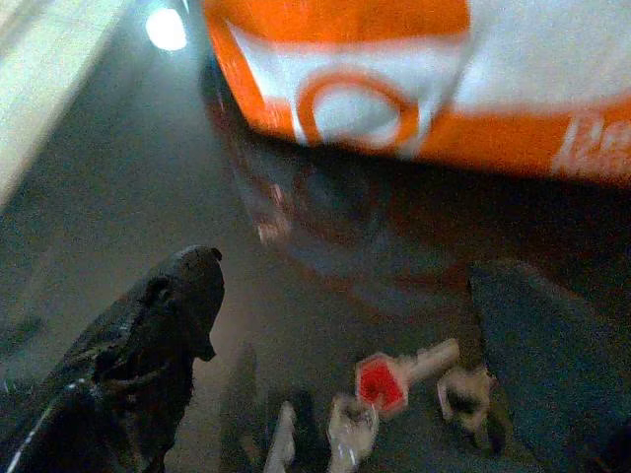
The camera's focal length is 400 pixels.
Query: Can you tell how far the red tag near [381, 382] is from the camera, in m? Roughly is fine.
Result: 0.18 m
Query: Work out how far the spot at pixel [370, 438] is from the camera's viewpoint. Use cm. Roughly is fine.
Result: 17 cm
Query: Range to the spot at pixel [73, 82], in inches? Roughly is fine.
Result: 10 in
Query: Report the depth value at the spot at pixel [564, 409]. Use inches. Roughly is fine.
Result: 3 in
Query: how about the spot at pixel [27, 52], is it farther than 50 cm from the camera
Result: No
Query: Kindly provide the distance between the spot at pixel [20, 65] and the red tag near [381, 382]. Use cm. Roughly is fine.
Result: 28 cm
